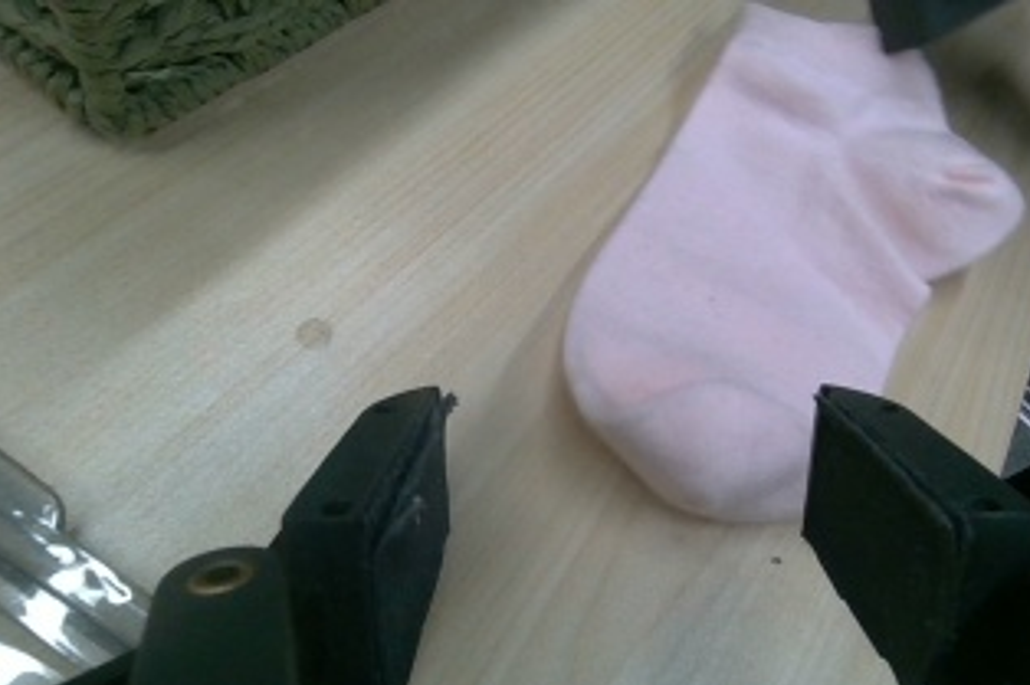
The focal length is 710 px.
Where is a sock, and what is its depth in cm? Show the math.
Location: (818, 201)
Edges: (643, 187), (896, 339)
Size in the image = sqrt((896 - 643)^2 + (339 - 187)^2) = 295 px
True size: about 7.6 cm
Depth = focal length * true size / size in the image = 710 * 7.6 / 295 = 18.3 cm
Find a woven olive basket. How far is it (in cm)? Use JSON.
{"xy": [129, 57], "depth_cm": 11.3}
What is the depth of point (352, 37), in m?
0.16
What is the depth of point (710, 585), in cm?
14.4
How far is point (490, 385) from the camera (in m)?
0.14
